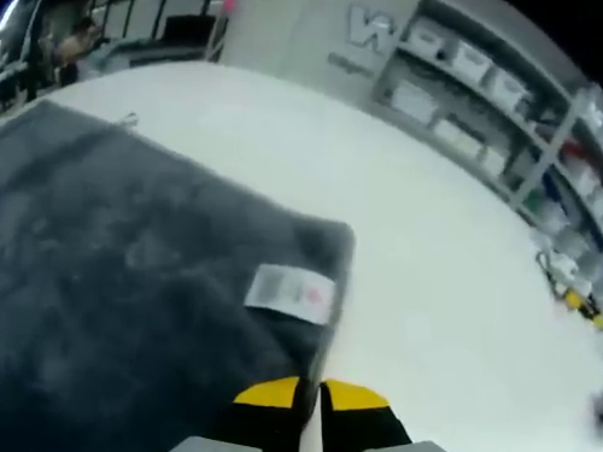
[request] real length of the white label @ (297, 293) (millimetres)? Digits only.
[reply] 49
